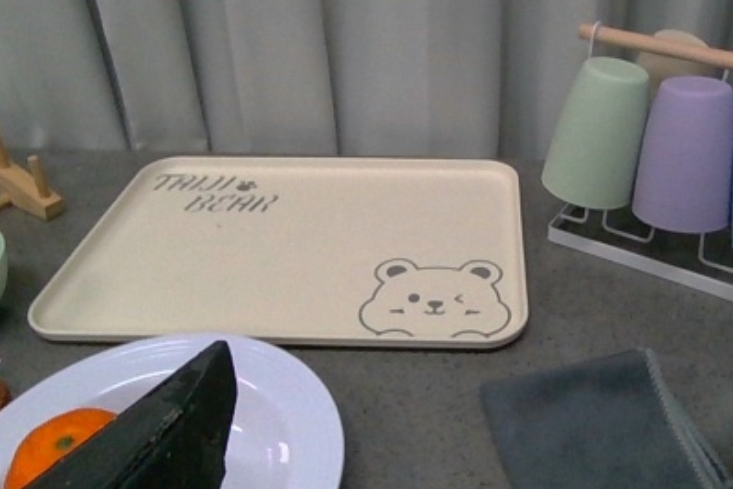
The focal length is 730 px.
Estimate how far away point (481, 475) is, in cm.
44.1
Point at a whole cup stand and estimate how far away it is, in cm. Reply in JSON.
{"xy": [645, 244], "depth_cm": 64.6}
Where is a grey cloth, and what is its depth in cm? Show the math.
Pixel: (600, 444)
Edges: (506, 474), (699, 431)
Apparent span = sqrt((699 - 506)**2 + (474 - 431)**2) = 198 px
Real span ~ 12.5 cm
Depth = focal length * real span / apparent span = 730 * 12.5 / 198 = 46.1 cm
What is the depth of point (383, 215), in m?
0.70
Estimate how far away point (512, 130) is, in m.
0.81
